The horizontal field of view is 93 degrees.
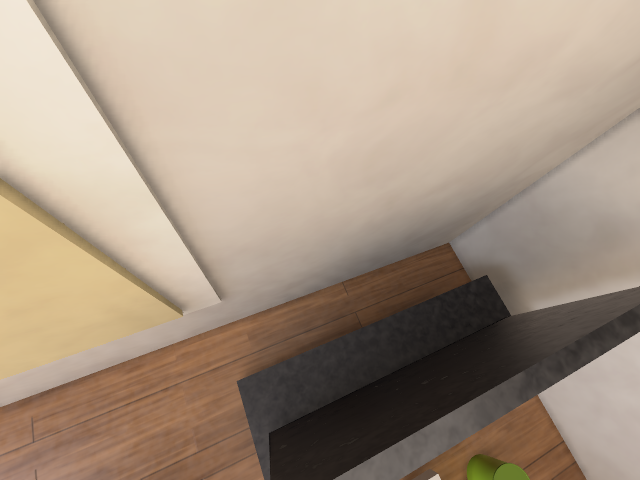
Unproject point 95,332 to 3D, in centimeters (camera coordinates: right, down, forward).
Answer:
(-74.2, 30.6, 100.0)

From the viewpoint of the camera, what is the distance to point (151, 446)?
1.689 m

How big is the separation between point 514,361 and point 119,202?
3.523 feet

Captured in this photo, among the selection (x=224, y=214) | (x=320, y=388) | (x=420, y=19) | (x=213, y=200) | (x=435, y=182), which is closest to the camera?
(x=420, y=19)

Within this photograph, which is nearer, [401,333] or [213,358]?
[401,333]

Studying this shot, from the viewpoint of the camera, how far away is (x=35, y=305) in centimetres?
68.1

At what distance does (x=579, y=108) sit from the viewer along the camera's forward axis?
1004 millimetres

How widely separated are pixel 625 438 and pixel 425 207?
1779 millimetres

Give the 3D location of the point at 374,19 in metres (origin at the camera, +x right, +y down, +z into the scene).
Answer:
(0.076, -0.309, 0.424)

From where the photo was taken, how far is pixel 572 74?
2.562 ft

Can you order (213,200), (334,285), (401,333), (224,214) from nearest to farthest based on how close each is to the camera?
1. (213,200)
2. (224,214)
3. (401,333)
4. (334,285)

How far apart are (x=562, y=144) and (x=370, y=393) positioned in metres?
1.341

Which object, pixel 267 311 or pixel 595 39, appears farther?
pixel 267 311

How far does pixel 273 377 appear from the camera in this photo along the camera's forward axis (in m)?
1.492

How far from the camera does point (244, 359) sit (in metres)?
1.939

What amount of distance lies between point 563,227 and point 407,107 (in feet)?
5.090

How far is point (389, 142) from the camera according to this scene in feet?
2.411

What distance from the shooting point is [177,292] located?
104.7 cm

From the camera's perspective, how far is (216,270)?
105.8cm

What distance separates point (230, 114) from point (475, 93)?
555 mm

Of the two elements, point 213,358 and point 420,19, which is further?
point 213,358

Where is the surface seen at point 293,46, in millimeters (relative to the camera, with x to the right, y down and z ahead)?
(-36, -265, 414)

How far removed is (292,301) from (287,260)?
93.5cm
